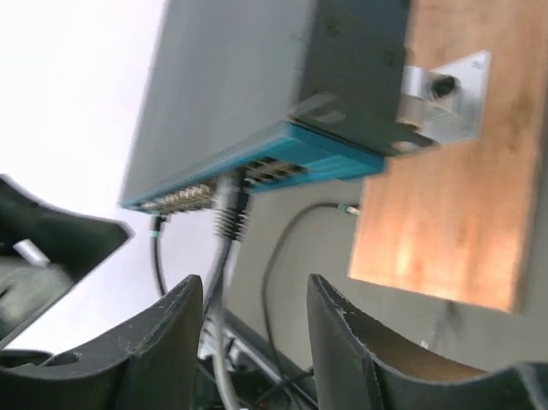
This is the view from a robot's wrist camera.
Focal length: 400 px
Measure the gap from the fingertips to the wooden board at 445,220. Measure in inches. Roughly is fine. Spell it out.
fourteen inches
